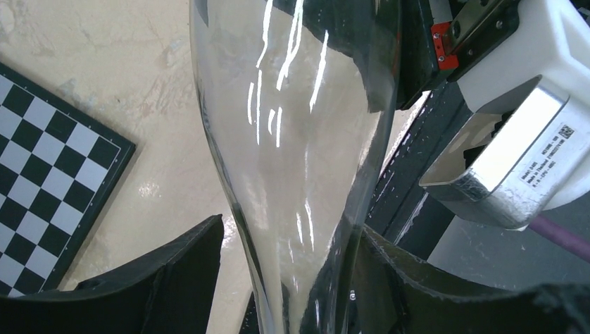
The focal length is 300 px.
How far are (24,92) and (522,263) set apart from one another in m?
0.73

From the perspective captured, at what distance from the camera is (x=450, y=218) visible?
1.329 ft

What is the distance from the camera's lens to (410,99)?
0.500 feet

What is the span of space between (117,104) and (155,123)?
0.205ft

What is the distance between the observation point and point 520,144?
8.1 centimetres

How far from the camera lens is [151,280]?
2.91 inches

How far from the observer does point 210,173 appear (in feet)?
1.42

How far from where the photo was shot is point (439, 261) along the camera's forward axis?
15.97 inches

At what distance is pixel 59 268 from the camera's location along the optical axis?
16.80 inches

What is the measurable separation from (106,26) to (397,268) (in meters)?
0.52

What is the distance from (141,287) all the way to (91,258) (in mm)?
473

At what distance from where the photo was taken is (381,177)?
0.42 m

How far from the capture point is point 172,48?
0.44 metres

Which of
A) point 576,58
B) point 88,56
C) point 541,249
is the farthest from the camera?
point 88,56

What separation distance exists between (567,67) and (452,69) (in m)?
0.05

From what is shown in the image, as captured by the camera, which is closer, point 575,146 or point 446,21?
point 575,146

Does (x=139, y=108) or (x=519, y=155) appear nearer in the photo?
(x=519, y=155)

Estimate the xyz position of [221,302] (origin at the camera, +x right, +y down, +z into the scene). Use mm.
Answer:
(-106, 196, 435)

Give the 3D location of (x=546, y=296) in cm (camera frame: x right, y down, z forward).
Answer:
(2.8, 1.5, 3.3)

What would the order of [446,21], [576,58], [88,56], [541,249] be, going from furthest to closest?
[88,56] → [541,249] → [446,21] → [576,58]

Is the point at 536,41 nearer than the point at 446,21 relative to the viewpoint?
Yes

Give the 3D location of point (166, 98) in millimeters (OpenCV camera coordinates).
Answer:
(-184, -98, 437)

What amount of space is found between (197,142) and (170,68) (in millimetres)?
113
